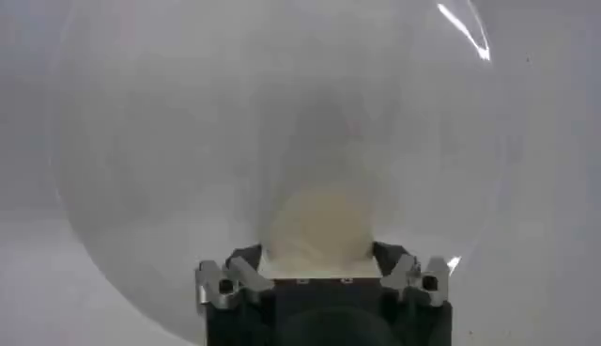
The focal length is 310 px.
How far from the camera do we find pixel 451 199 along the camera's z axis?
25.1cm

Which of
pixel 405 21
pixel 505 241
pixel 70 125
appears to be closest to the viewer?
pixel 70 125

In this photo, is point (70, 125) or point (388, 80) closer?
point (70, 125)

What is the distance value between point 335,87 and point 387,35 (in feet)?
0.18

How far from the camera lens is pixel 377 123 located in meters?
0.23

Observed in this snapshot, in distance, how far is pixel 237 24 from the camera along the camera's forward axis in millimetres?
204

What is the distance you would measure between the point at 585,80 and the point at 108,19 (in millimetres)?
388

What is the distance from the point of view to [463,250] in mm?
260

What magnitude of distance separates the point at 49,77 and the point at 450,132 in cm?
28.5

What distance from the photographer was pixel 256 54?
0.688ft

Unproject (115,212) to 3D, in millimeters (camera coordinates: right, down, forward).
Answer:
(-121, 22, 197)

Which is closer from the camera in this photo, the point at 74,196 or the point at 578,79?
the point at 74,196

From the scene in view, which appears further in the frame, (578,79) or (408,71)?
(578,79)

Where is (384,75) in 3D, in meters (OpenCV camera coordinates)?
(0.062, -0.076, 0.230)

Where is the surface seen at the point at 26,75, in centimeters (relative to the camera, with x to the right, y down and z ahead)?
(-17.2, -6.3, 18.8)

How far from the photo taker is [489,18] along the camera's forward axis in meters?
0.25

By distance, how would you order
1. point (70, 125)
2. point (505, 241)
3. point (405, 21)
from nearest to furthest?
point (70, 125) → point (405, 21) → point (505, 241)

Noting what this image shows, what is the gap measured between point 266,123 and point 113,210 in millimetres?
115

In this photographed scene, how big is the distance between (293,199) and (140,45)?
14.1 cm

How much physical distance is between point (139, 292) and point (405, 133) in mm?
224

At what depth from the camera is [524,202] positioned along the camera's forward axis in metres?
0.27

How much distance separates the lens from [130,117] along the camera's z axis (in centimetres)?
19.5

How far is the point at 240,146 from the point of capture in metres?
0.21
